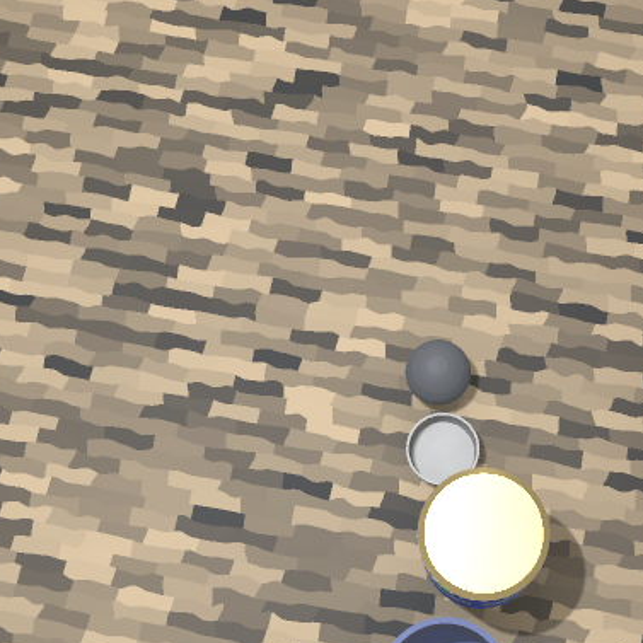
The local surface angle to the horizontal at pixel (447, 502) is 1°.
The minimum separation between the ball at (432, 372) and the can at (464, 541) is 5.7cm.
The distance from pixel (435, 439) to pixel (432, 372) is 5.3cm.
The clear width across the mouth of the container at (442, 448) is 4.4cm.
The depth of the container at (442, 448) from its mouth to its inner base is 1.6cm.
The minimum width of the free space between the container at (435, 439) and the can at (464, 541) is 0.7cm.
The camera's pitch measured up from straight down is 17°.
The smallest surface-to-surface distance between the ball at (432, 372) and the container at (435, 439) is 0.5cm.
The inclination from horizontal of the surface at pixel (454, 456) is 0°.
